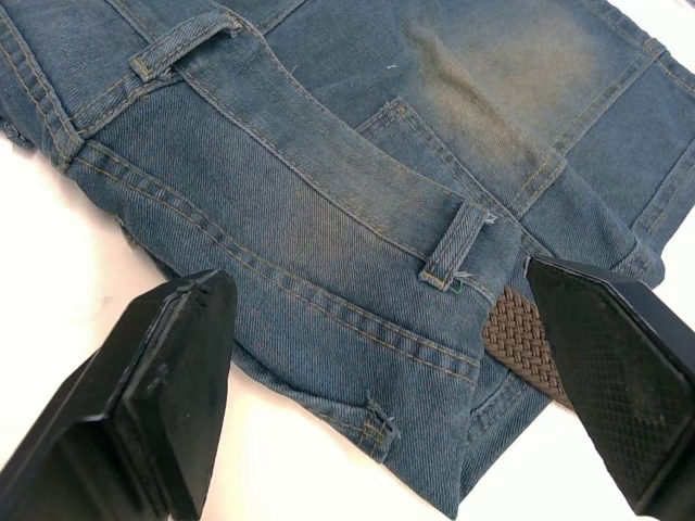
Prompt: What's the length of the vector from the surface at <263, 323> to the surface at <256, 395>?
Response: 33mm.

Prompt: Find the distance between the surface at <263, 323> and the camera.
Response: 187mm.

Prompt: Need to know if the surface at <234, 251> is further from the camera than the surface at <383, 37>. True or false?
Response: False.

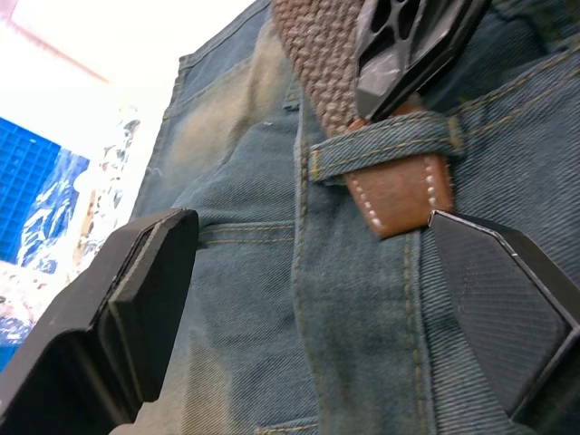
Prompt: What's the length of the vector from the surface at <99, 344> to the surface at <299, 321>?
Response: 75mm.

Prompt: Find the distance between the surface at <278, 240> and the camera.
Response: 148mm.

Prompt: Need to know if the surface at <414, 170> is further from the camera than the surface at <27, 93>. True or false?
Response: False.

